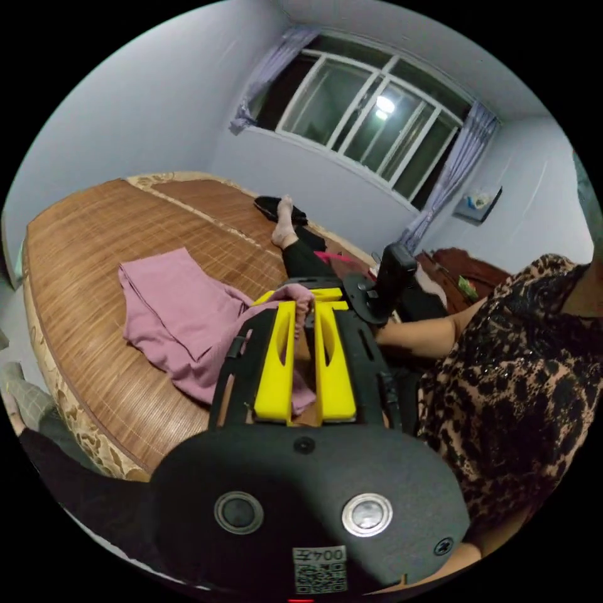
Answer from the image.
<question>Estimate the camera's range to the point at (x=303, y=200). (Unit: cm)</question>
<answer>204.3 cm.</answer>
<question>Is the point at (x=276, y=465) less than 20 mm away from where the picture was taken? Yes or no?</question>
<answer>No.</answer>
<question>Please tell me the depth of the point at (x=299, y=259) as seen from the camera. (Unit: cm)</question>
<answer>73.4 cm.</answer>
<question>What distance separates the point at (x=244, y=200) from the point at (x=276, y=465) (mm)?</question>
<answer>1496 mm.</answer>
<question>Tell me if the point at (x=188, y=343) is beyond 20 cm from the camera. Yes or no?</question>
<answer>Yes.</answer>
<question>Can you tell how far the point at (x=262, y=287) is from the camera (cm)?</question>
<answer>63.0 cm.</answer>
